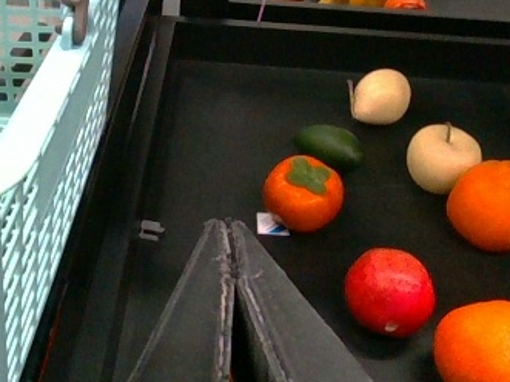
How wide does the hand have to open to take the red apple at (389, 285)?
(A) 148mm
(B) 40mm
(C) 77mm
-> (C) 77mm
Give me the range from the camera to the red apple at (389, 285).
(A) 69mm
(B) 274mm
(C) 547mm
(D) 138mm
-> (C) 547mm
